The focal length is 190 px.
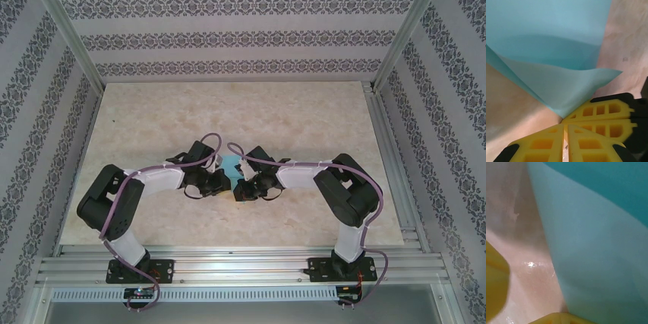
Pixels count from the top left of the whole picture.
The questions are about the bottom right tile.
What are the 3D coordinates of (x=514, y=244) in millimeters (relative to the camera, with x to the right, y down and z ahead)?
(-29, 1, 103)

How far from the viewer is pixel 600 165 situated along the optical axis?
7.0 centimetres

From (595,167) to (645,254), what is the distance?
0.117 ft

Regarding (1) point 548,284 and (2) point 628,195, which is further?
(1) point 548,284

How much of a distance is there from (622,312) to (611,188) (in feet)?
0.152

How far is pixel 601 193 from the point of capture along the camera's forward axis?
0.234ft

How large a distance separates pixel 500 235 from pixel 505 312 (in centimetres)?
5.0

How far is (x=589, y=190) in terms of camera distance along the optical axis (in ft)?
0.241

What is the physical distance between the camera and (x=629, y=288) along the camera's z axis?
7.0cm

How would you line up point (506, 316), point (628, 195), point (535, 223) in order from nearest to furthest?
point (628, 195) < point (535, 223) < point (506, 316)

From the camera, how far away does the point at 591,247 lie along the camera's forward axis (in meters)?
0.076

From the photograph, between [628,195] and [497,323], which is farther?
[497,323]

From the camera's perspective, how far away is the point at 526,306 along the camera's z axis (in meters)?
0.107

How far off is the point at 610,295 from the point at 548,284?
32mm

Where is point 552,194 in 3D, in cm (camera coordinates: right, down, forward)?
(-0.6, -2.1, 8.3)

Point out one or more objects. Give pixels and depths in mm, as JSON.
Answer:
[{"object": "sheet", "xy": [625, 228], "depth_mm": 68}]

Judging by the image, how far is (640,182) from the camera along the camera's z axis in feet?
0.209

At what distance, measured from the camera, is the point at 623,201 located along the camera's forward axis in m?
0.068
